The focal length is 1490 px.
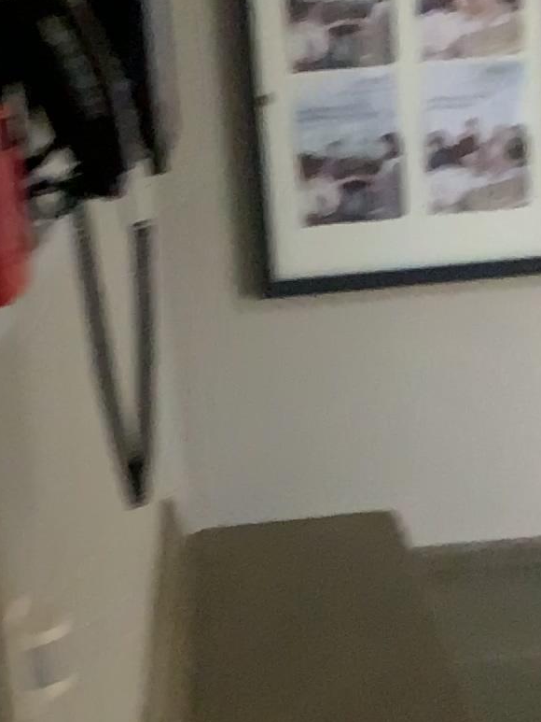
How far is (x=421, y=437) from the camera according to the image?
4390 millimetres

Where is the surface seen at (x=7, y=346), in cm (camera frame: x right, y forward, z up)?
(-17, 98, 1)

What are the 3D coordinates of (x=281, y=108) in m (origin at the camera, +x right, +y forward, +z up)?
(0.03, 4.17, 0.71)

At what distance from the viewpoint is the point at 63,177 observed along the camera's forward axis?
1342 mm

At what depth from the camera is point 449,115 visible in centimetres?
420

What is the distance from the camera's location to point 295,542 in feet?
10.9

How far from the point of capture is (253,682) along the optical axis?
104 inches

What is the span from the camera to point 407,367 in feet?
14.3

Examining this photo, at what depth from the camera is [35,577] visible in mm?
1091

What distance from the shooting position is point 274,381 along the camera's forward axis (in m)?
4.36

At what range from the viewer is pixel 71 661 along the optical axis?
4.59 ft
